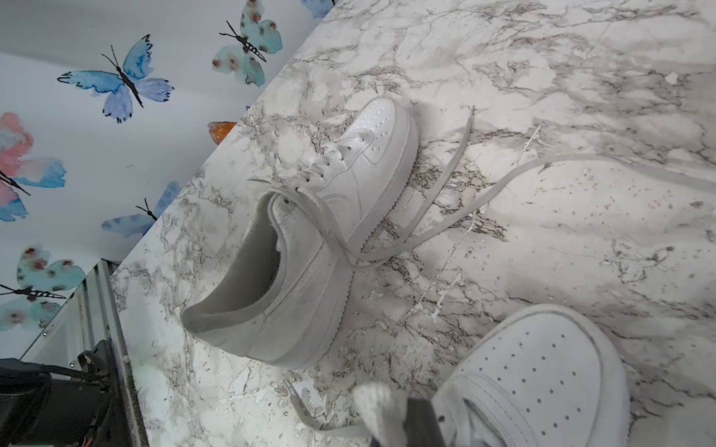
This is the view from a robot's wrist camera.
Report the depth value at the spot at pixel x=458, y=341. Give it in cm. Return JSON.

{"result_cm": 24.6}

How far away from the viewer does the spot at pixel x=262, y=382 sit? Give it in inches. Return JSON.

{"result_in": 13.1}

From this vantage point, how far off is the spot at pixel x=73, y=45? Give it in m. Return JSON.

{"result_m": 0.551}

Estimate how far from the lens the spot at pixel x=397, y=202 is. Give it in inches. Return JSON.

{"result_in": 13.6}

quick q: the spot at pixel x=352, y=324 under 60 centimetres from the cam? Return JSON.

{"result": true}

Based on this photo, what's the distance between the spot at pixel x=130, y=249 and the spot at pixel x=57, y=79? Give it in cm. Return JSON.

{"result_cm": 28.1}

